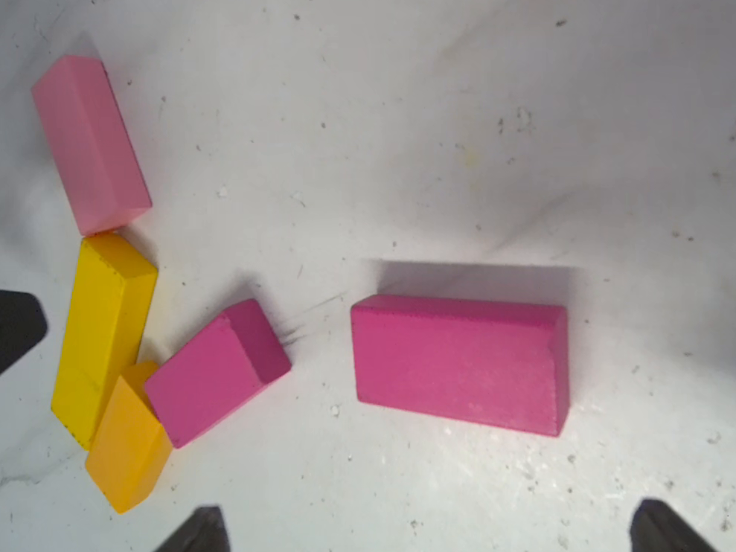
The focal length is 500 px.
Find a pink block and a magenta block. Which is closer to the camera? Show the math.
Pink block: at (79, 111), depth ≈ 19.5 cm
Magenta block: at (233, 359), depth ≈ 17.4 cm
Comparison: 17.4 < 19.5
Answer: magenta block
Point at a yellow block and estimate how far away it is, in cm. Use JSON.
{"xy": [114, 288], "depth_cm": 19.9}
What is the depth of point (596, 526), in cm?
14.1
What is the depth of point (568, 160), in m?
0.129
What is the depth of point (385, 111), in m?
0.149
